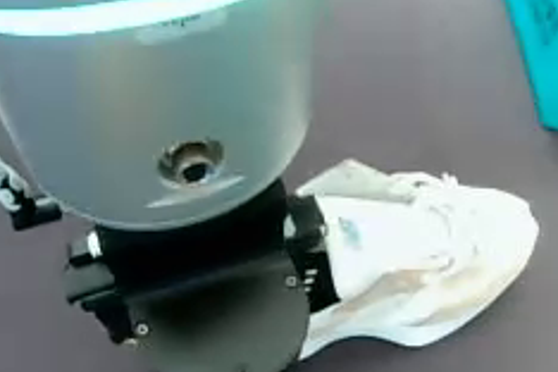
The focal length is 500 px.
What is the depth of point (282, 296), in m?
0.190
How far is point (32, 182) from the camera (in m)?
0.392
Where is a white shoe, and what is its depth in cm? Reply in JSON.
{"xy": [425, 251], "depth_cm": 33.4}
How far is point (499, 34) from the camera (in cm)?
59.0
